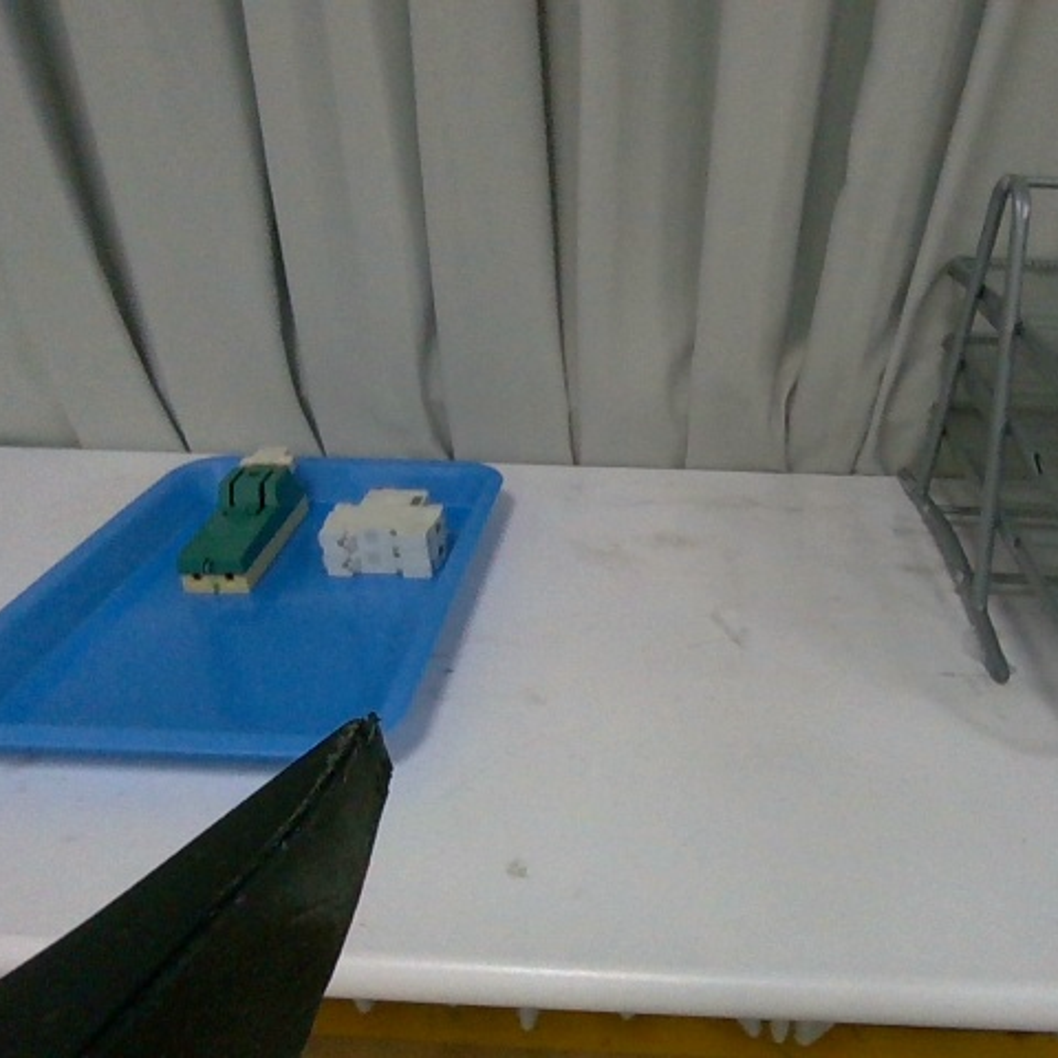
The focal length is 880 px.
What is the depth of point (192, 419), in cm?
74.9
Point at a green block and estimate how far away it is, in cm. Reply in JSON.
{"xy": [241, 532], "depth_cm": 60.5}
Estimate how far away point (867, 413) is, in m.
0.719
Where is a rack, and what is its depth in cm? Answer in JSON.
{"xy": [1003, 422], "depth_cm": 53.0}
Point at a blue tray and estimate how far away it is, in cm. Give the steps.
Pixel: (80, 695)
Endpoints: (10, 606), (449, 613)
Size in the image = sqrt((449 - 10)^2 + (613 - 606)^2) = 439 px
Real size ≈ 26.4 cm
Distance from the camera = focal length * real size / size in the image = 880 * 26.4 / 439 = 52.9 cm
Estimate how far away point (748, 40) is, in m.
0.561
